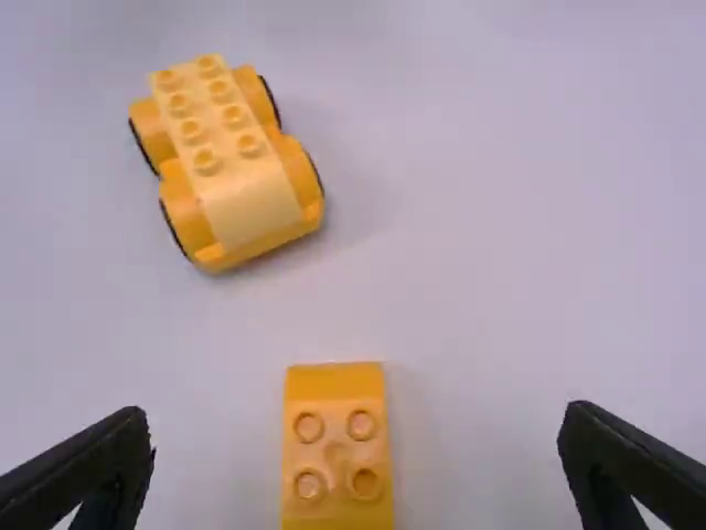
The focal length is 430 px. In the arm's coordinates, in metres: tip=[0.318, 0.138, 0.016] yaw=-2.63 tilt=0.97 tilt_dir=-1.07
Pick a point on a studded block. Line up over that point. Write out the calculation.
Studded block: pixel (337, 447)
Spot straight below the gripper: (356, 448)
Gap right in the picture ≈ -0.006 m
Gap up in the picture ≈ 0.000 m
Picture right, in the arm's axes = (cos(yaw), sin(yaw)) = (cos(-2.63), sin(-2.63)) = (-0.872, -0.490)
Picture up, in the arm's axes = (-sin(yaw), cos(yaw)) = (0.490, -0.872)
Move = gap right × picture right + gap up × picture up = -0.006 × (-0.872, -0.490) + 0.000 × (0.490, -0.872) = (0.005, 0.003) m
New position = tip + move = (0.318, 0.138) + (0.005, 0.003) = (0.323, 0.141) m
Length of the move = √(0.005² + 0.003²) = 0.006 m
Lined up already (within 0.02 m)? 0.006 < 0.02, so yes
